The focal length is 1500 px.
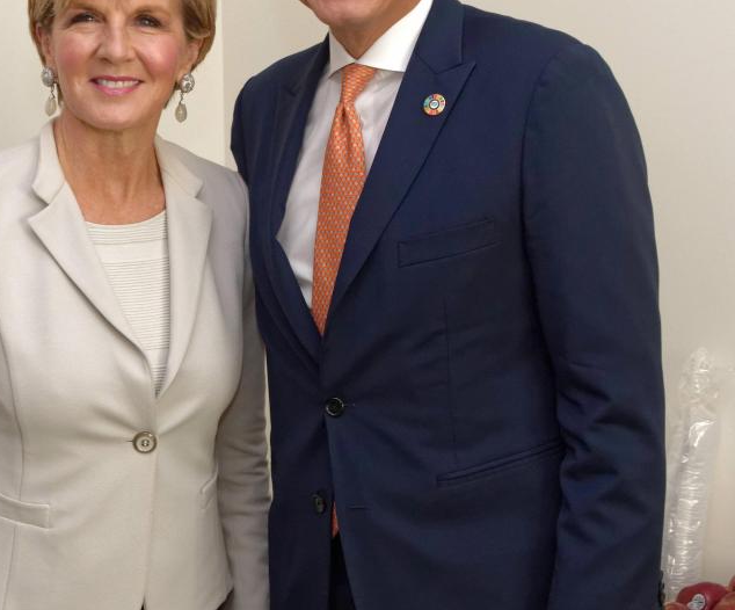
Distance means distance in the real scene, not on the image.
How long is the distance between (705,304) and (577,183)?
99cm

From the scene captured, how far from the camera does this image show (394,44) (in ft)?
5.70

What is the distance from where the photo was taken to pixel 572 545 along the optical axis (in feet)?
5.24

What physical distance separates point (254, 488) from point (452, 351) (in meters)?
0.44

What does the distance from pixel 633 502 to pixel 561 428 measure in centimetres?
11

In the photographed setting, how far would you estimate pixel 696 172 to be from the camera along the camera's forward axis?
2456 millimetres

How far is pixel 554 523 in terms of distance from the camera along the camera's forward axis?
1667 millimetres

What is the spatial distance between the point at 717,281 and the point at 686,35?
0.40 m

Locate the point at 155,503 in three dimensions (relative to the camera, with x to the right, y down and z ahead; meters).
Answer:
(-0.25, 0.24, 1.77)

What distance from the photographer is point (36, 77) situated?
2.61 m

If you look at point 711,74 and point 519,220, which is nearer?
point 519,220

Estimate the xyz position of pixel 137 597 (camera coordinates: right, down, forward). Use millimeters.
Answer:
(-270, 344, 1756)

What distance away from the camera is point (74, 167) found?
179 cm

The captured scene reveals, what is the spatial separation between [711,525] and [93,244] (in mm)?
1256

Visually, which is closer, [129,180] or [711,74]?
[129,180]

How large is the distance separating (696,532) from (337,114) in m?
1.09

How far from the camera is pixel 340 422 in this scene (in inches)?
66.4

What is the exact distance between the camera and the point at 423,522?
167cm

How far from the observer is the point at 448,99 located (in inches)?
65.2

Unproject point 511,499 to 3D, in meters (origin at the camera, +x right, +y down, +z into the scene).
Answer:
(0.16, 0.21, 1.66)
